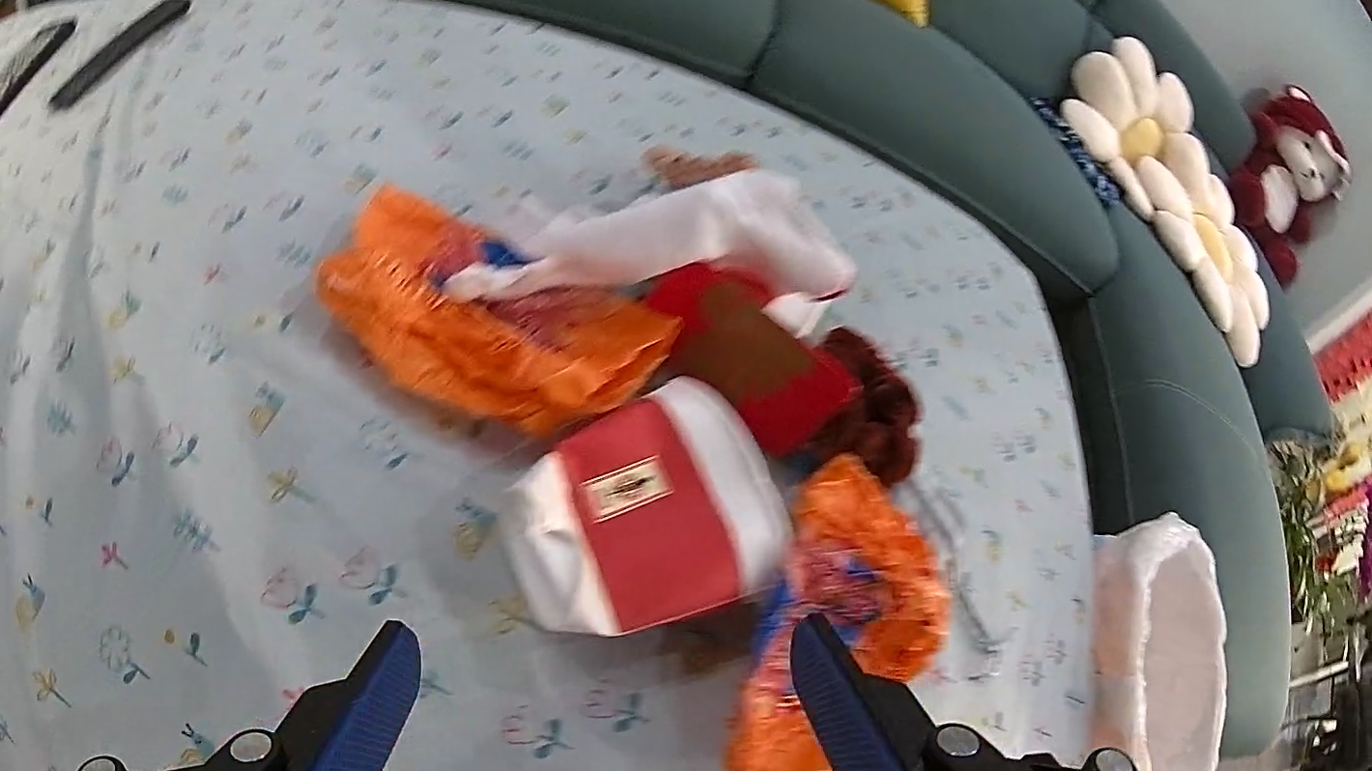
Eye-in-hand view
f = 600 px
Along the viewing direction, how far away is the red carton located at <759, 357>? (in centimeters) 24
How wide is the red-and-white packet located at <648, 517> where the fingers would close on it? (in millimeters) 99
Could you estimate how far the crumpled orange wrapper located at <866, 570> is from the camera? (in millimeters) 204
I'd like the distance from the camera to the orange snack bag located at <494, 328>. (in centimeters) 24
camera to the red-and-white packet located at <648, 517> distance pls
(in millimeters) 206
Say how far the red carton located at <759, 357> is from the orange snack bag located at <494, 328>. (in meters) 0.11
